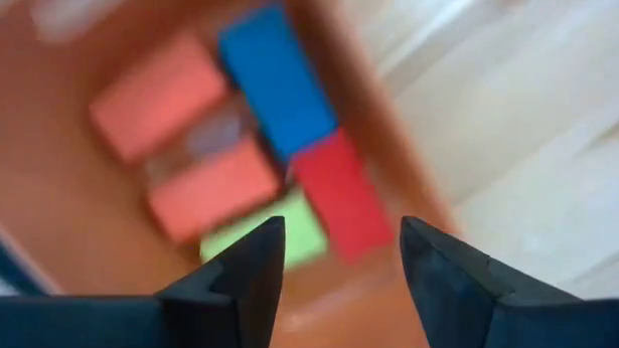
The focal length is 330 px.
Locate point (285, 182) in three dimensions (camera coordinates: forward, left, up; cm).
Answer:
(16.3, 1.2, -0.4)

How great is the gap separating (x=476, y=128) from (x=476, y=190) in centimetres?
3.7

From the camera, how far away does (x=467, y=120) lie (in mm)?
178

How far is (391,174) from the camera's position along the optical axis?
0.616ft

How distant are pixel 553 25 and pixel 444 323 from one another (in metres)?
0.169

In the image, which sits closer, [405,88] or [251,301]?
[251,301]

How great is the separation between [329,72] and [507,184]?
122 mm

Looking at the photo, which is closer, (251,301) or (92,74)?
(251,301)

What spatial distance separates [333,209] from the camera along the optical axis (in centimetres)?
16.7

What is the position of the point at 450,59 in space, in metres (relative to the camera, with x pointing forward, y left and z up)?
(0.169, -0.074, 0.060)

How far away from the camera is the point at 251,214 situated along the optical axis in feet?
0.554

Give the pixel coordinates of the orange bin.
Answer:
(52,242)

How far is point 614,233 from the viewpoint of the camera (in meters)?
0.194

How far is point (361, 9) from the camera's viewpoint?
164mm

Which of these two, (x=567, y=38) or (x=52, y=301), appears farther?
(x=567, y=38)

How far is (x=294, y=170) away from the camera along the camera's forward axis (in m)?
0.163

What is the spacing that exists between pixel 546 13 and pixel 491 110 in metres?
0.052

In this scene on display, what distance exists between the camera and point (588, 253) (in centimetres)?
19.8
